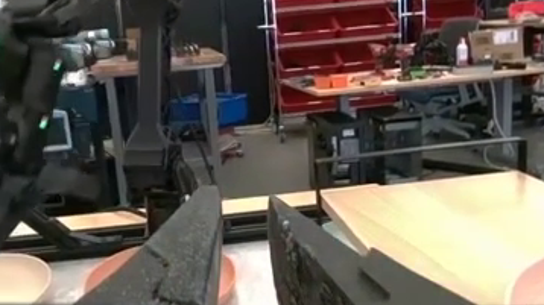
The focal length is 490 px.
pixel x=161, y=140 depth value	0.668m.
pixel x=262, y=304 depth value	0.561m.
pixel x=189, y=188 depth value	0.706m.
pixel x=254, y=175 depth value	3.429m.
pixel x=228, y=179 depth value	3.388m.
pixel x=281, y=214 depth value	0.094m.
